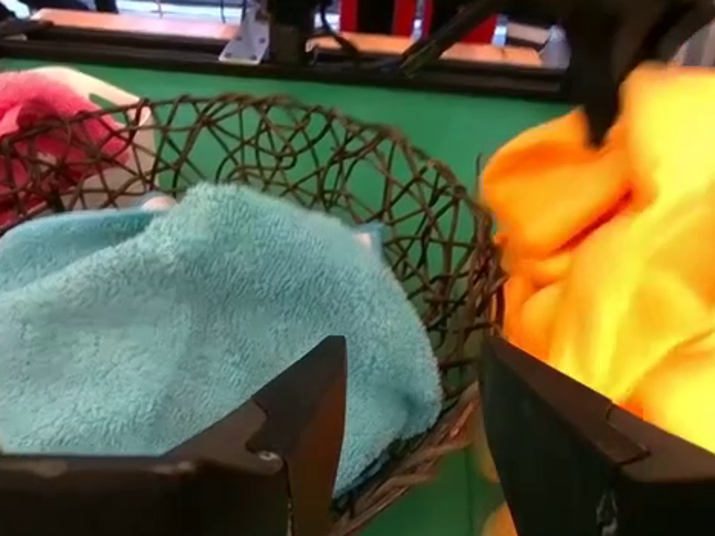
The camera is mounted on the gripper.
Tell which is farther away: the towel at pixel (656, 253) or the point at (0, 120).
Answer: point at (0, 120)
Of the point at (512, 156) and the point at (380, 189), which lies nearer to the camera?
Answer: point at (512, 156)
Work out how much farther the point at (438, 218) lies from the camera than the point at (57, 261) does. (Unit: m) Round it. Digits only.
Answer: 0.11
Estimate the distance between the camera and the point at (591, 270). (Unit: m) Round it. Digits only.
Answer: 0.22
